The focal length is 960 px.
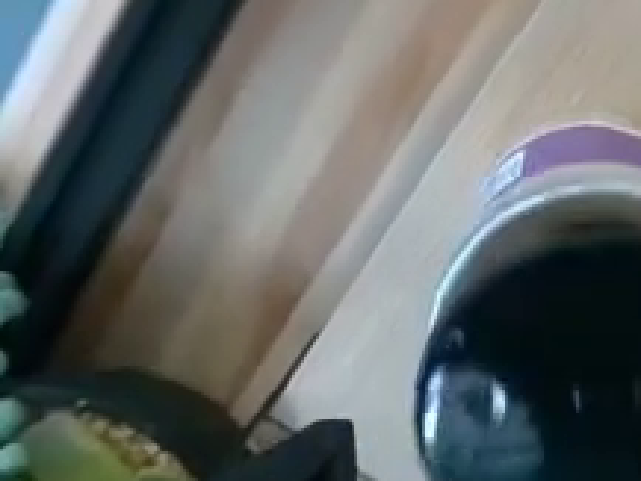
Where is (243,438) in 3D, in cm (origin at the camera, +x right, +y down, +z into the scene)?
(-2.0, 5.5, 27.0)

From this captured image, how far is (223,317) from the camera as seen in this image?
11.27 inches

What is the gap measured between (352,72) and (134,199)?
7.3 cm

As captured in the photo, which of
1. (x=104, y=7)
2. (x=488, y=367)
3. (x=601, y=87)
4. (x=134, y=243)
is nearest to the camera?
(x=488, y=367)

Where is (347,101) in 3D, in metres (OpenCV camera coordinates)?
(0.008, -0.037, 0.262)

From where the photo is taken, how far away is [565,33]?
0.660 feet

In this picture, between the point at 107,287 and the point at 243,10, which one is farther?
the point at 107,287

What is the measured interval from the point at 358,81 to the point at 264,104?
27 mm

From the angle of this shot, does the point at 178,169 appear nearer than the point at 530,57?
No

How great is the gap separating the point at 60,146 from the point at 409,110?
9.1cm

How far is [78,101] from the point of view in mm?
265

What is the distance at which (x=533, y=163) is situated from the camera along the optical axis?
176 mm

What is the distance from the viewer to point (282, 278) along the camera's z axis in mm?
279

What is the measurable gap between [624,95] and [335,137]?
0.089m

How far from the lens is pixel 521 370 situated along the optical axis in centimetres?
10.2

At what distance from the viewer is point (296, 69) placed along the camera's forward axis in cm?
26.4

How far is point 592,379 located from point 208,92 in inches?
7.50

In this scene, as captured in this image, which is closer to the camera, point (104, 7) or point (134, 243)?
point (104, 7)

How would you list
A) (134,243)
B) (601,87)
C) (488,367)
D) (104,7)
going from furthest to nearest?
(134,243)
(104,7)
(601,87)
(488,367)

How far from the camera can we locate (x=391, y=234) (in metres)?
0.221

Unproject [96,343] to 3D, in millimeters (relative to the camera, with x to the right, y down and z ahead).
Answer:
(-64, 31, 299)

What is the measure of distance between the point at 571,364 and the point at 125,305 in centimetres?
21.0

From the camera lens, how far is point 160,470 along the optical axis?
22.9 centimetres
